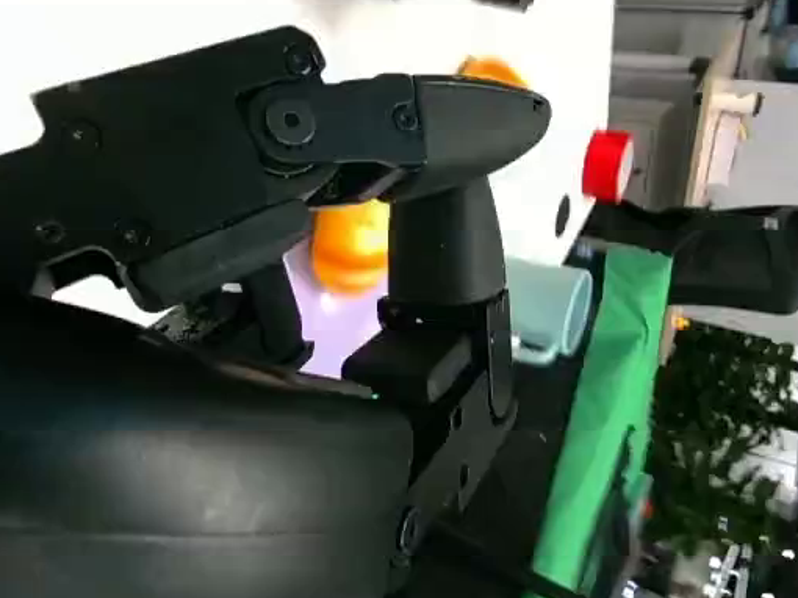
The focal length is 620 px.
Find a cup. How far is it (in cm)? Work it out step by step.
Pixel: (551, 296)
Edge pixels: (549, 266), (549, 363)
Size in the image = 363 - 266 = 97 px
Physical size: about 8.8 cm
Distance from the camera = focal length * physical size / size in the image = 620 * 8.8 / 97 = 56.2 cm
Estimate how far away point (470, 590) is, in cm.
83.5
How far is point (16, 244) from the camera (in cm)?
6.2
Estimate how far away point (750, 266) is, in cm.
132.9
